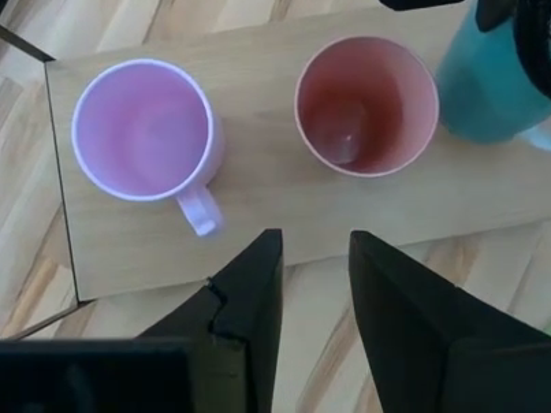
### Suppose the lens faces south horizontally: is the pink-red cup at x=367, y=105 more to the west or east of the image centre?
west

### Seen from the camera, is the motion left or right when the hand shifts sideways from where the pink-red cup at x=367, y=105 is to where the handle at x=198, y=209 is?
left

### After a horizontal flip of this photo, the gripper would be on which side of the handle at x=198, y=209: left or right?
left

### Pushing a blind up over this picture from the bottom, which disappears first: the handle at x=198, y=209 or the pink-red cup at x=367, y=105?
the handle

